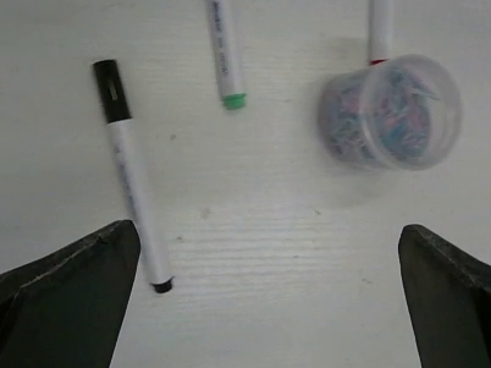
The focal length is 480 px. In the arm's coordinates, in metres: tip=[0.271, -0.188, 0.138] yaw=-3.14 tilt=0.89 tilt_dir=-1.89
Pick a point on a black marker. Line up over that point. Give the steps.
Black marker: at (132, 175)
Spot straight below the gripper: (196, 198)
Gap right in the image ≈ -0.034 m
Gap up in the image ≈ 0.013 m
Image right, in the arm's axes = (cos(yaw), sin(yaw)) = (cos(-3.14), sin(-3.14)) = (-1.000, -0.002)
Image up, in the arm's axes = (-sin(yaw), cos(yaw)) = (0.002, -1.000)
Move = gap right · image right + gap up · image up = -0.034 · (-1.000, -0.002) + 0.013 · (0.002, -1.000) = (0.034, -0.013) m
New position = tip + move = (0.271, -0.188) + (0.034, -0.013) = (0.305, -0.201) m
Length of the move = √(0.034² + (-0.013)²) = 0.036 m
Lined up before moving (within 0.02 m)? 0.036 ≥ 0.02, so no
